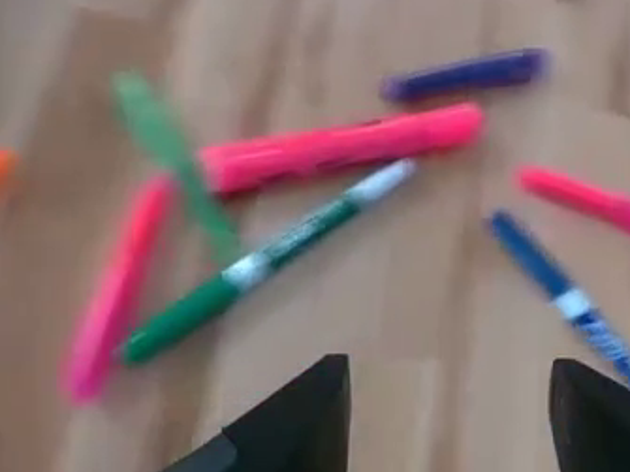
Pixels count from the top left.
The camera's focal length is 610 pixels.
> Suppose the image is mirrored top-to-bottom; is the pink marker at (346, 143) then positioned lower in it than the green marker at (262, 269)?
yes
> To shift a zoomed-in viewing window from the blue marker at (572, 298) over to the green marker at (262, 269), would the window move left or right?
left
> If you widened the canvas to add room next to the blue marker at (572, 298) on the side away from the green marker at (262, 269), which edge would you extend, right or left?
right
